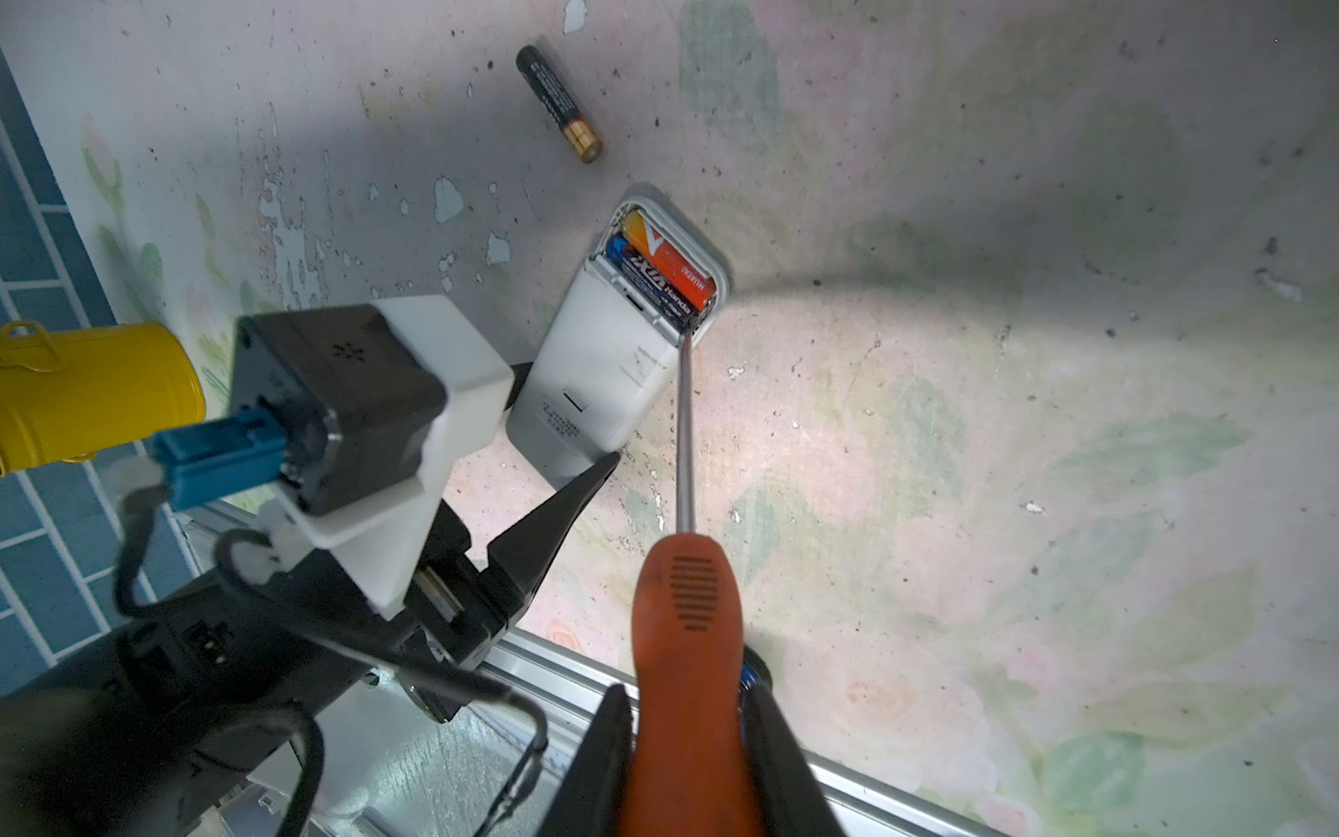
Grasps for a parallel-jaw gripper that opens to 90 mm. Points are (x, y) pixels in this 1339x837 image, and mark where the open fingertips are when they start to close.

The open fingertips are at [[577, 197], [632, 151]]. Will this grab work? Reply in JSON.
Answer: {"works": false, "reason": "slips"}

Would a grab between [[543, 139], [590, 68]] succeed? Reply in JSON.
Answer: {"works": true}

